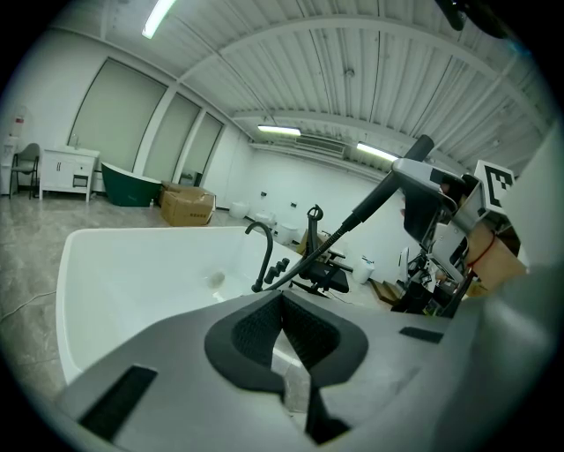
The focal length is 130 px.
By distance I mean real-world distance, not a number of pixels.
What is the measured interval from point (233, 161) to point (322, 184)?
9.386 feet

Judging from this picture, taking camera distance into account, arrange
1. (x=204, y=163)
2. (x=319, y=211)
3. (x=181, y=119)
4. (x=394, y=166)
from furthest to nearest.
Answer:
(x=204, y=163) → (x=181, y=119) → (x=319, y=211) → (x=394, y=166)

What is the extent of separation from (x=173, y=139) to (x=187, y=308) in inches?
136.68

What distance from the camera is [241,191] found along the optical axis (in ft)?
15.242

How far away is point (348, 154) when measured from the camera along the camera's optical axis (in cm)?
310.6

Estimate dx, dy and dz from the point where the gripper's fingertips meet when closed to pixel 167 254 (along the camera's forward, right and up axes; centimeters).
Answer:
(59.8, -75.0, -13.3)

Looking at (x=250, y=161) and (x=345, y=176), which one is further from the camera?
(x=250, y=161)

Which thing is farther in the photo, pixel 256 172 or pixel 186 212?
pixel 256 172

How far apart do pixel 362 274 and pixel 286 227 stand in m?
2.176

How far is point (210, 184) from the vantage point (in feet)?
11.685

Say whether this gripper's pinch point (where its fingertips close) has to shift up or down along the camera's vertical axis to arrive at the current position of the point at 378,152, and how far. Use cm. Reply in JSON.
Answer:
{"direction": "up", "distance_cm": 138.9}

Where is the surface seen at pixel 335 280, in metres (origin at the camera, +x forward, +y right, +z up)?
(1.237, 0.544, -0.545)

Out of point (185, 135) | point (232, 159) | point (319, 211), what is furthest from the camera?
point (232, 159)

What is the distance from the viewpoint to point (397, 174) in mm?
151

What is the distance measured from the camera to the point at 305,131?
113.47 inches

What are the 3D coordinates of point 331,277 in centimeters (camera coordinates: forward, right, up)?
(115.8, 47.2, -48.1)

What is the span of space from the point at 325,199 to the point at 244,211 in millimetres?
2475

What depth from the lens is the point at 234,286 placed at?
43.71 inches

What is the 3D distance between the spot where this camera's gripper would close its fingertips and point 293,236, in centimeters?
349.4

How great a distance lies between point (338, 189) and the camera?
3400 millimetres

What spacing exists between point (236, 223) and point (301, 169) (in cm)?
246.1

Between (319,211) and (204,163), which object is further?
(204,163)

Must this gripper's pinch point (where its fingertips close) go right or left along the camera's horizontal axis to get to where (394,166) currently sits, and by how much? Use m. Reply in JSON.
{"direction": "right", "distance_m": 0.160}

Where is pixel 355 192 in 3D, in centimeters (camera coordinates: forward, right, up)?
(323.9, 198.5, 91.8)

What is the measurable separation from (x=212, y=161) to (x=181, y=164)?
0.925m

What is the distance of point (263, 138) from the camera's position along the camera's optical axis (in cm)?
397.7

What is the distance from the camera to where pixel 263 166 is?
4.294 meters
